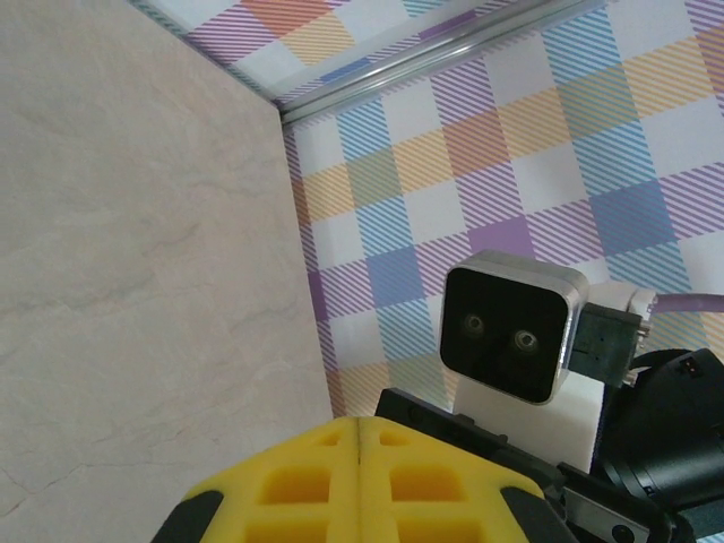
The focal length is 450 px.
Guess how far point x=487, y=173 is from the lens. (Unit: millimeters) Number only. Answer: 694
How far is it from point x=66, y=55 over to point x=277, y=376? (Unit: millimeters) Number only. Answer: 406
I need to know if point x=697, y=441 is closer than 400 mm to the camera. Answer: Yes
Which of point x=277, y=376 and point x=163, y=165 is the camera farther from? Answer: point x=277, y=376
What's the range from the camera to point x=126, y=423? (Unit: millimeters) Number only. Answer: 362
